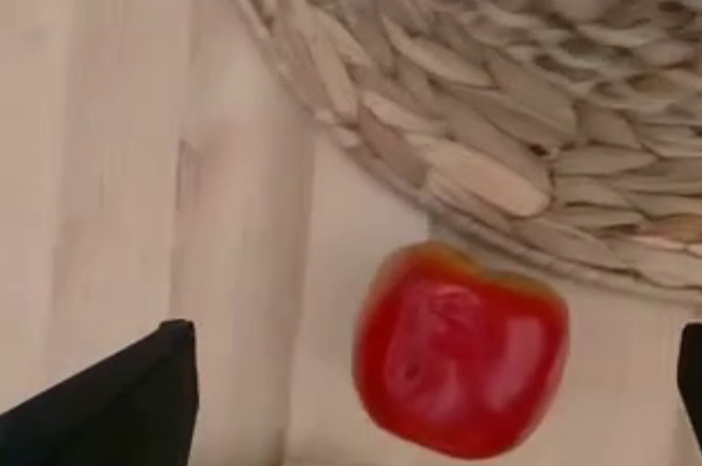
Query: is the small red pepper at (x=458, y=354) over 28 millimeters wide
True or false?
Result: True.
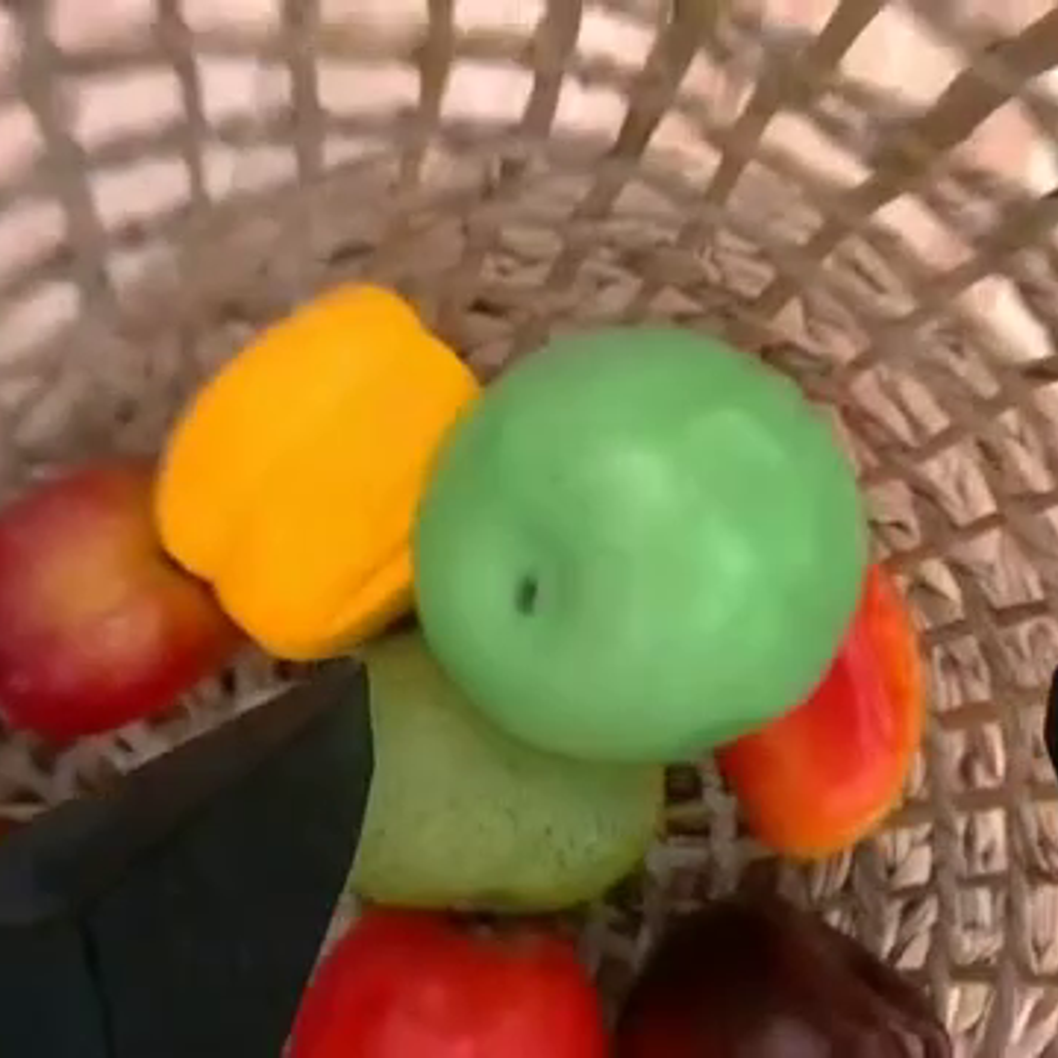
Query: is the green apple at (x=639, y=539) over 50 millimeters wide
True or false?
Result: True.
